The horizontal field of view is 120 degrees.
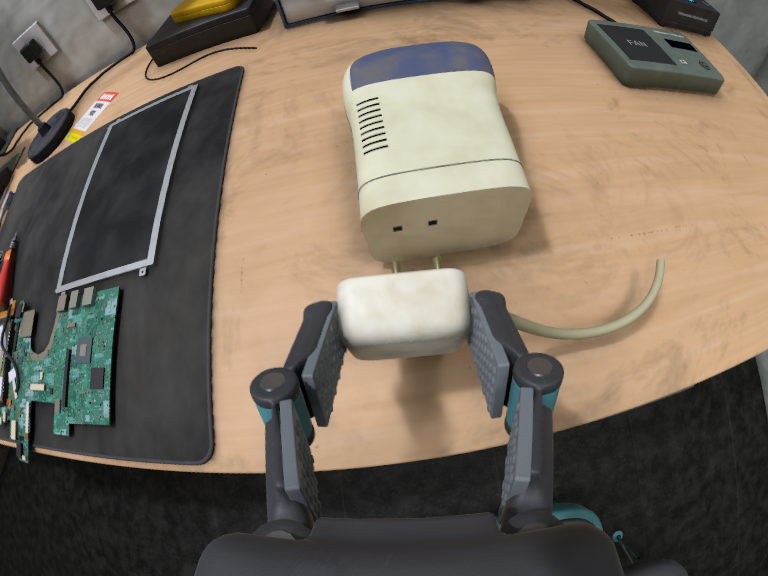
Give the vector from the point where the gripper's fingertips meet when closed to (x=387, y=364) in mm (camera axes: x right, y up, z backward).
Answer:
(-6, -24, -73)

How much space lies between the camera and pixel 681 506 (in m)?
0.675

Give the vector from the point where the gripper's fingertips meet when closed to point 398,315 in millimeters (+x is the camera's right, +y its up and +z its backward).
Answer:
(-3, 10, 2)

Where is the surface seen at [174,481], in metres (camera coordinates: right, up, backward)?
(-0.643, -0.594, -0.890)

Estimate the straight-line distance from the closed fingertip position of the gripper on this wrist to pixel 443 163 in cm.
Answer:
9.6

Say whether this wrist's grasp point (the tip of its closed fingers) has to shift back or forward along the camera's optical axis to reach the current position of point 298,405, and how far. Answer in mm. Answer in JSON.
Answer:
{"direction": "back", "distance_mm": 33}

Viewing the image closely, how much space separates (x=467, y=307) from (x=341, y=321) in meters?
0.047

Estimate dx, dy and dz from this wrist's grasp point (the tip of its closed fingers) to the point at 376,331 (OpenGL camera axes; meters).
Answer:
(-0.011, 0.004, 0.003)

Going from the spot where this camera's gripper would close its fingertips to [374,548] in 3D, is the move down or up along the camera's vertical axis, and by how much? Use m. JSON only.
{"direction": "down", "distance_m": 0.021}

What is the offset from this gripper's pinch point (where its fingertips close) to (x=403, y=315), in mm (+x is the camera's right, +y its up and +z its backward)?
(-1, 10, 2)

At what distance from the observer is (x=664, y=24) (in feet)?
1.023

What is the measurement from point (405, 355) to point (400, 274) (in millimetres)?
41

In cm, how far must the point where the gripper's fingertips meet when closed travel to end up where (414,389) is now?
7.6

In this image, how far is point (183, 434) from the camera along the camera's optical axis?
202 mm

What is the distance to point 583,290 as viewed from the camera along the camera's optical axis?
0.208 m

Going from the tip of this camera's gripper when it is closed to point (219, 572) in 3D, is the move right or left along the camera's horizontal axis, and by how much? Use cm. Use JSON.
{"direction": "left", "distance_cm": 3.4}

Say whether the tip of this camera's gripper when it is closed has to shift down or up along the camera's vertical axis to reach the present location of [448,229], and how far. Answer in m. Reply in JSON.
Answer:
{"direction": "up", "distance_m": 0.052}

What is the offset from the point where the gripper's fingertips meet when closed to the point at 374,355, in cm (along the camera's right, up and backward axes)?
(-1.2, -0.9, -2.0)

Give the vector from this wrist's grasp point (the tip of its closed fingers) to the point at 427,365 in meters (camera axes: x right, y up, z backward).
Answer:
(0.017, -0.024, -0.070)

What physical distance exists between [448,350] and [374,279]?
0.048 meters
